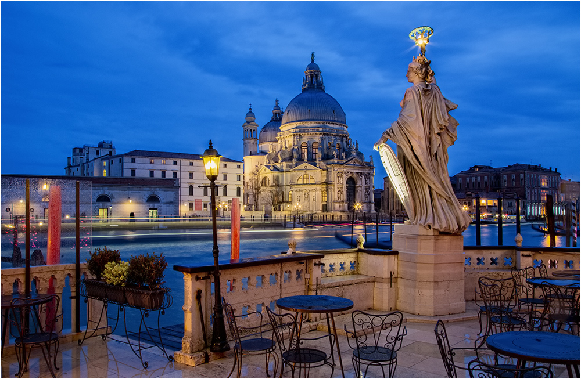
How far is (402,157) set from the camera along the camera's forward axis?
29.6 feet

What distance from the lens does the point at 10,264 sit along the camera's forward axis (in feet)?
61.2

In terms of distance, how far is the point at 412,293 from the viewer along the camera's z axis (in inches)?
344

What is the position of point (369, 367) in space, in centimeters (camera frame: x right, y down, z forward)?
(95, 214, 590)

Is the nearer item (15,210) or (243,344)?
(243,344)

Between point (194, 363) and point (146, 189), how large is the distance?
56.8 metres

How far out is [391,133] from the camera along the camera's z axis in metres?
8.98

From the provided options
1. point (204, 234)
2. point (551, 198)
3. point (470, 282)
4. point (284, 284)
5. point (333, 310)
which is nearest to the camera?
point (333, 310)

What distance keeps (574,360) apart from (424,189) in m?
5.47

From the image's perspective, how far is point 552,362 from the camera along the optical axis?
3582mm

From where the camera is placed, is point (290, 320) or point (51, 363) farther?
point (290, 320)

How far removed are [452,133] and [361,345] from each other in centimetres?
433

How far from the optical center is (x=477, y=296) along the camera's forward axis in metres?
10.0

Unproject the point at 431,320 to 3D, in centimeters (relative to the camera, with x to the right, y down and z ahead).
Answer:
(235, 218, 820)

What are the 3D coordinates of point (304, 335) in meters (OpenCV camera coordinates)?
(0.22, 2.24, 7.54)

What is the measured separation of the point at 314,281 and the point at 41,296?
403 cm

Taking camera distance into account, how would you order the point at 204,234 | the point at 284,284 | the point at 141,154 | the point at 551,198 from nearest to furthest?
the point at 284,284 → the point at 551,198 → the point at 204,234 → the point at 141,154

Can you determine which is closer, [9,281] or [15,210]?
[9,281]

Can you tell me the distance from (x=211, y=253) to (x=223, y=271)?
28.7m

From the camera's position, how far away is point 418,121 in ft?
28.6

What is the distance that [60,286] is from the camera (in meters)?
7.20

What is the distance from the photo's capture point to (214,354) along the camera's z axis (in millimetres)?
6270

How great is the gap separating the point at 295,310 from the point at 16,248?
1353 centimetres
